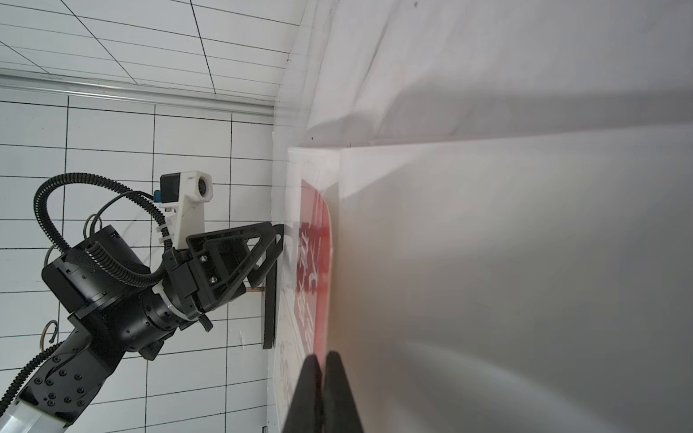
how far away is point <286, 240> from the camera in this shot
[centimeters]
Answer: 32.4 centimeters
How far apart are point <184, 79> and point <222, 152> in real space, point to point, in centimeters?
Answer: 16.8 centimeters
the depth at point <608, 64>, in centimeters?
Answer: 4.9 centimeters
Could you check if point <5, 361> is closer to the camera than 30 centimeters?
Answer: no
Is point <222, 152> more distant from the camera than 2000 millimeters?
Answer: no
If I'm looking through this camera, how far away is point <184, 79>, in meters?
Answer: 0.570 meters
